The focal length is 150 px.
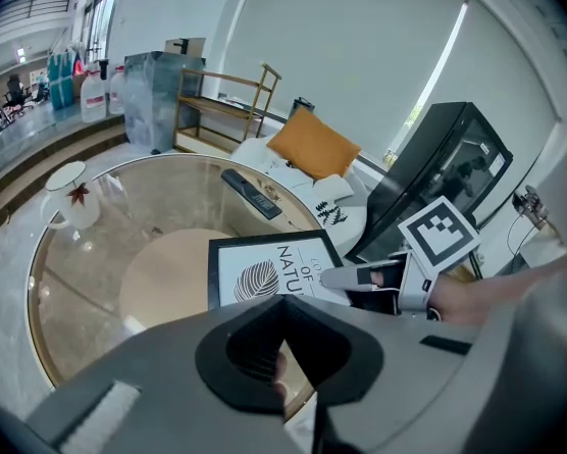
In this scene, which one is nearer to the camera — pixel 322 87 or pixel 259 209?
pixel 259 209

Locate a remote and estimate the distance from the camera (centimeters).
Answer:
[251, 193], 33.5 centimeters

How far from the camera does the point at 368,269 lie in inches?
6.52

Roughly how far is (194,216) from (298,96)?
1.299 m

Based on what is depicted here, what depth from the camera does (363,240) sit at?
0.835 meters

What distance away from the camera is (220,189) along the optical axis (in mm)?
460

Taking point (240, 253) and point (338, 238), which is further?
point (338, 238)

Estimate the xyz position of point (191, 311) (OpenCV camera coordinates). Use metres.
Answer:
(-0.254, 0.239, 0.362)

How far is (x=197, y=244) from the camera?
48.4cm

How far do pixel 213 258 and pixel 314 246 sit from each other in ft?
0.526

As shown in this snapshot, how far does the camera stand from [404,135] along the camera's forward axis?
0.992m

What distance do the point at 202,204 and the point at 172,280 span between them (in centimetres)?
25.5

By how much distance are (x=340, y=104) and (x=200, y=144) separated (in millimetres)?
1182

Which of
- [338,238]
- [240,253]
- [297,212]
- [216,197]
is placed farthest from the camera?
[338,238]

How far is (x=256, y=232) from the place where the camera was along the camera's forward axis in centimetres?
50.3

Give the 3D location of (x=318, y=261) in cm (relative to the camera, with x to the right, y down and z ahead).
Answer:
(5.6, 5.5, 23.9)

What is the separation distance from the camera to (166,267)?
396mm

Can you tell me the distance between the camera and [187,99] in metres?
0.833
